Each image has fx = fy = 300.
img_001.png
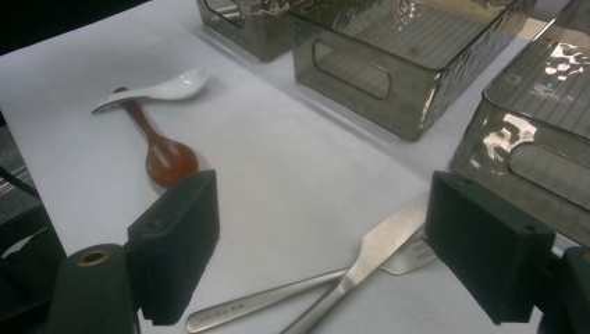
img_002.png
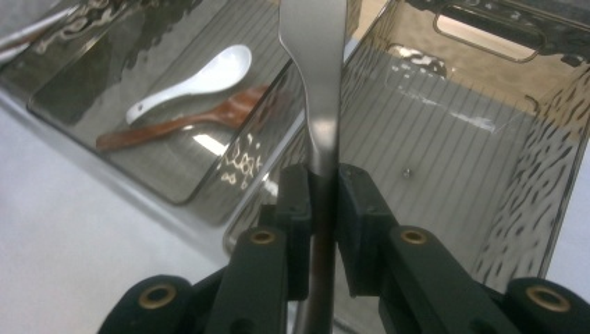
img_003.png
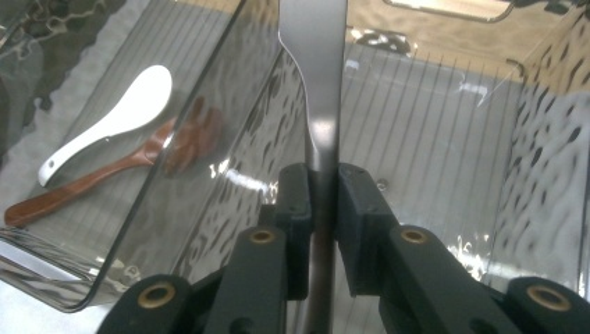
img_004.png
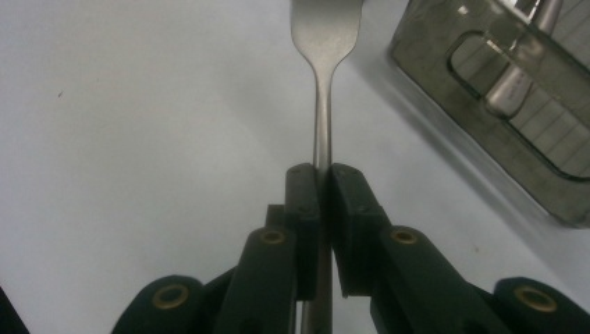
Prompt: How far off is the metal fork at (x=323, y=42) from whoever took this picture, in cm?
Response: 8.1 centimeters

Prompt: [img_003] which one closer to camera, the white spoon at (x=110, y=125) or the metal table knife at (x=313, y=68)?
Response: the metal table knife

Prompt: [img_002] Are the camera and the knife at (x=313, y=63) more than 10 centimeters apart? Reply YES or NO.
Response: NO

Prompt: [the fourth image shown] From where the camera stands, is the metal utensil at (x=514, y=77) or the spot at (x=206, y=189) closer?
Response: the metal utensil at (x=514, y=77)

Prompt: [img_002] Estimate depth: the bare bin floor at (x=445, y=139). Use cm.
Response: 26.6 centimeters

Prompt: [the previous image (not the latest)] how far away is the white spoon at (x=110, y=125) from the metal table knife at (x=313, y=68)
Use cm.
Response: 21.5 centimeters

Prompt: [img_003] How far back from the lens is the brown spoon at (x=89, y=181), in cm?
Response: 22.9 centimeters

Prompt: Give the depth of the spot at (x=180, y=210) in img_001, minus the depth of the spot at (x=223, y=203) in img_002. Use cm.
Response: -15.4 centimeters

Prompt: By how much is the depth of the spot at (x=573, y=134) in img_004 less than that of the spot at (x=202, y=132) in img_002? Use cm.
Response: 15.6 centimeters

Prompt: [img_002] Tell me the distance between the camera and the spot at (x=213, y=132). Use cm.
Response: 28.2 centimeters

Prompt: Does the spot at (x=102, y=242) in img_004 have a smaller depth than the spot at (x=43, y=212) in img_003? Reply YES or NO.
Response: YES

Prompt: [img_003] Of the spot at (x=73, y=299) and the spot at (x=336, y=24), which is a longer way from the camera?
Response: the spot at (x=73, y=299)

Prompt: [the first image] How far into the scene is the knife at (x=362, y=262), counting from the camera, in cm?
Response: 20.1 centimeters

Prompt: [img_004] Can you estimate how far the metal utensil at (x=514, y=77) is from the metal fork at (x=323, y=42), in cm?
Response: 9.9 centimeters

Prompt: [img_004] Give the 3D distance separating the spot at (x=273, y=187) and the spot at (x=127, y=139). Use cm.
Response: 9.5 centimeters

